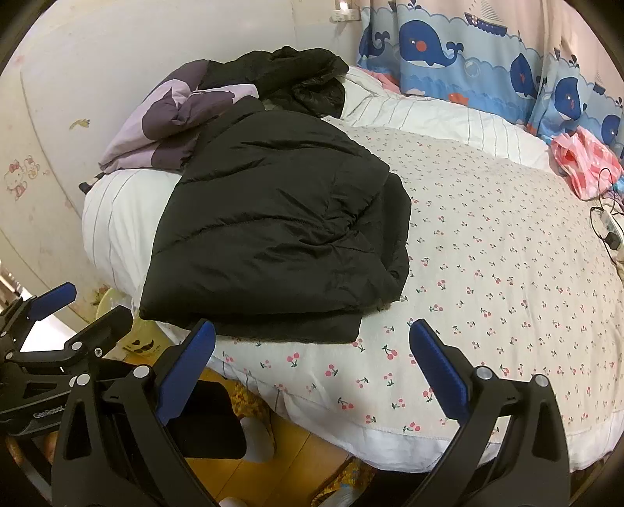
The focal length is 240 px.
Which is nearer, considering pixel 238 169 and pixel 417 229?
pixel 238 169

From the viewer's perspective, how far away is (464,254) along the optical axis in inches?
14.47

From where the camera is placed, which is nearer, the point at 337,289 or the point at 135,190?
the point at 337,289

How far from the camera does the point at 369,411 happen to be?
23.7 centimetres

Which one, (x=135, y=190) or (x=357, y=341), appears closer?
(x=357, y=341)

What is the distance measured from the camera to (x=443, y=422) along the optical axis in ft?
0.652

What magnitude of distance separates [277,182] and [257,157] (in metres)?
0.072

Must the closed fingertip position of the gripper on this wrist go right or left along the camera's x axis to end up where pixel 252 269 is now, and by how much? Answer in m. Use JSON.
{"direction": "left", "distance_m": 0.054}

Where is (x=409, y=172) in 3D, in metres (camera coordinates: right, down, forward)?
(0.261, -0.212, 0.548)

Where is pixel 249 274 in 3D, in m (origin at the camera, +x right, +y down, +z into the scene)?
(-0.057, 0.018, 0.225)

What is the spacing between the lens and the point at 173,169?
1.446ft

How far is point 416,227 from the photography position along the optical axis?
1.383 ft

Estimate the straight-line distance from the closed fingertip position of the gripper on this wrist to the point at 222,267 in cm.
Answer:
13.1

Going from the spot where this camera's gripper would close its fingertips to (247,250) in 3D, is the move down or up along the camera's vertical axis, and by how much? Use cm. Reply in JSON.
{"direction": "up", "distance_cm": 4.1}

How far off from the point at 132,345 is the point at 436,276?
0.988 meters

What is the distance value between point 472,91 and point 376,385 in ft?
4.461

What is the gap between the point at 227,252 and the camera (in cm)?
22.9

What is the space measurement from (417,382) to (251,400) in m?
0.589

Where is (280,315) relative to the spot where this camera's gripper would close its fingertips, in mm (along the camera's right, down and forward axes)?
(-33, 34, 144)

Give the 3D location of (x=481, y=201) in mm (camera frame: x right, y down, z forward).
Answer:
(423, -131, 459)

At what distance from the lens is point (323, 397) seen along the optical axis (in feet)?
0.871

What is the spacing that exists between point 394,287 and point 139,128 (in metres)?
0.589

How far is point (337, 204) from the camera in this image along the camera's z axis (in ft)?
0.926

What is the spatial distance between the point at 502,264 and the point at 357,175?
1.083ft

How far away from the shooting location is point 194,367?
88 mm
